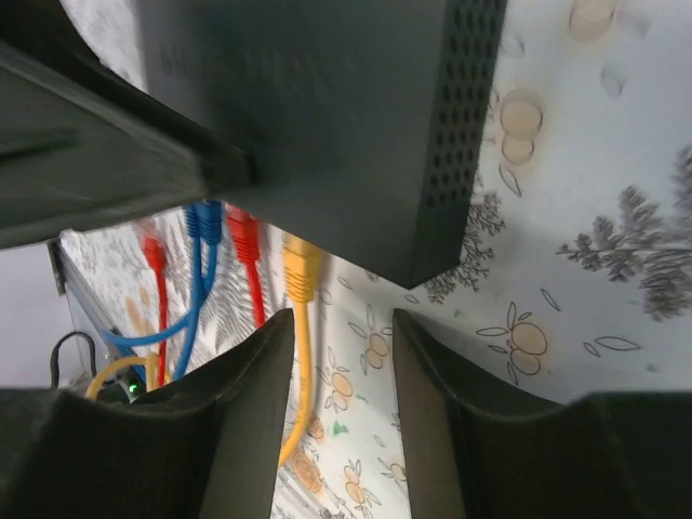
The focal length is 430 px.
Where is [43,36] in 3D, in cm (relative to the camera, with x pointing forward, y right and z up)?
(14.6, -10.5, 7.9)

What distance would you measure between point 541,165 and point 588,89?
0.063 ft

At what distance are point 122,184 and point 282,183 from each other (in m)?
0.047

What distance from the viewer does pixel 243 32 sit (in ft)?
0.437

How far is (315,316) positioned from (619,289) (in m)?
0.121

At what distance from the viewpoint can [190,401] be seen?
0.070 meters

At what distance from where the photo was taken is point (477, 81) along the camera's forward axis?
10.1 centimetres

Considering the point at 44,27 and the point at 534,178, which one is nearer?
the point at 534,178

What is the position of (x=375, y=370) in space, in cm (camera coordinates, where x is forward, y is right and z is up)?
(17.1, 1.2, -4.2)

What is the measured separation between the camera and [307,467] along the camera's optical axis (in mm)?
236

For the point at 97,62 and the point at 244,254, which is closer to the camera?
the point at 97,62

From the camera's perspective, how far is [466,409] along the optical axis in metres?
0.064

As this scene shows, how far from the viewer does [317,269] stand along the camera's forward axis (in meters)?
0.166

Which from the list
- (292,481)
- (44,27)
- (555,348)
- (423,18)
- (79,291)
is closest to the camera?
(423,18)

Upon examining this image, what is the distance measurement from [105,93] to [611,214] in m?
0.160

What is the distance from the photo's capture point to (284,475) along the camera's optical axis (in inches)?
10.22

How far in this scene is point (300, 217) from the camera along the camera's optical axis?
0.137 m

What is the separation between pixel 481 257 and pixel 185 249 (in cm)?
20.8

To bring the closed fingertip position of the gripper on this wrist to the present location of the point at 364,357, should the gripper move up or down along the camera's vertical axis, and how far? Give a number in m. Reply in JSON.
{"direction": "down", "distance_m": 0.019}

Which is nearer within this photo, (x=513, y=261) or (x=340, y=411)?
(x=513, y=261)

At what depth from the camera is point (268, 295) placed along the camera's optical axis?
21.4 cm

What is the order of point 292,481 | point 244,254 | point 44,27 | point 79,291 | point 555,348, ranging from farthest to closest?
point 79,291, point 292,481, point 244,254, point 44,27, point 555,348

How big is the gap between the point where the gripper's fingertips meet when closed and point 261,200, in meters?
0.051

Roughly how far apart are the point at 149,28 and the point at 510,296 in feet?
0.586

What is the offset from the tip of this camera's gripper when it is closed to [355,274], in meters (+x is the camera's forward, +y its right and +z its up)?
(0.014, 0.005, 0.015)

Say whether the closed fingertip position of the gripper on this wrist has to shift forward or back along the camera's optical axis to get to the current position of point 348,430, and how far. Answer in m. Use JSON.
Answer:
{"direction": "forward", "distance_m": 0.047}

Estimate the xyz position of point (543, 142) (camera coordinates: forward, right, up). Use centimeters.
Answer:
(10.2, 4.8, 3.0)
